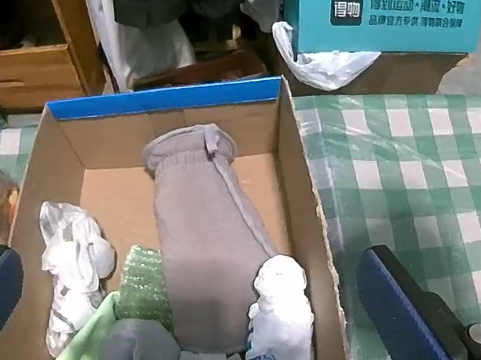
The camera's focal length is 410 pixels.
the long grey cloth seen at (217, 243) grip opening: 9.1 centimeters.
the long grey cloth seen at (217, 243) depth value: 32.6 centimeters.
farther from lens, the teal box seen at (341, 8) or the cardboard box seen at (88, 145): The teal box.
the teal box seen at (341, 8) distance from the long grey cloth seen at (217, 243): 41.1 centimeters.
